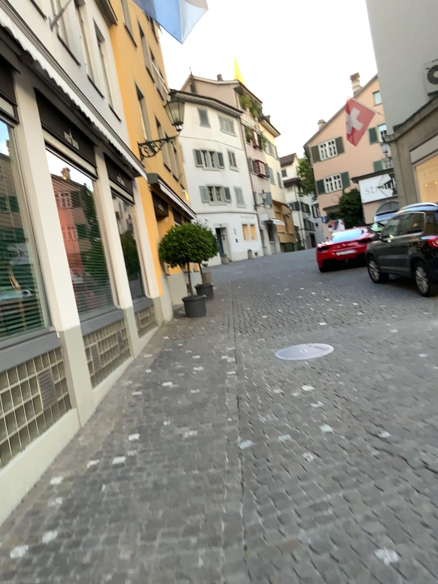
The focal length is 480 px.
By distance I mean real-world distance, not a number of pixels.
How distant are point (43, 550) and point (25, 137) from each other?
3481 mm

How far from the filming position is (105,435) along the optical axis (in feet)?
13.7

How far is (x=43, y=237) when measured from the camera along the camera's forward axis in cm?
454

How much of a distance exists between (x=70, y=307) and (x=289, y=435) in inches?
93.2

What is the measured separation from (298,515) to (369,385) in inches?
81.7

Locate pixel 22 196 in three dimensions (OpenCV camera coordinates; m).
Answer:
(-1.82, -0.83, 4.49)

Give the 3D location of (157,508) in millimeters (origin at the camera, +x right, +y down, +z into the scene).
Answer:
(-357, 1317, 2846)

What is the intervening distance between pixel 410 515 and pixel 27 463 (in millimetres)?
2450

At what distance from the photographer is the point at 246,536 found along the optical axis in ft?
8.03

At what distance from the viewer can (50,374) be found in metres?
4.09

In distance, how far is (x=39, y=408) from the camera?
3820 millimetres

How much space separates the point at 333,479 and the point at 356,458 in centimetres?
29

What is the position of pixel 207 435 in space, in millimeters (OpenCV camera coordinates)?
(-82, 1193, 3832)

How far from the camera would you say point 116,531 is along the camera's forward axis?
2660mm

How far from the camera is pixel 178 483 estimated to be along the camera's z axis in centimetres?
312

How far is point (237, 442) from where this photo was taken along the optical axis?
3609 mm

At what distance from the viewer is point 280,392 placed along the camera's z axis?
459 centimetres
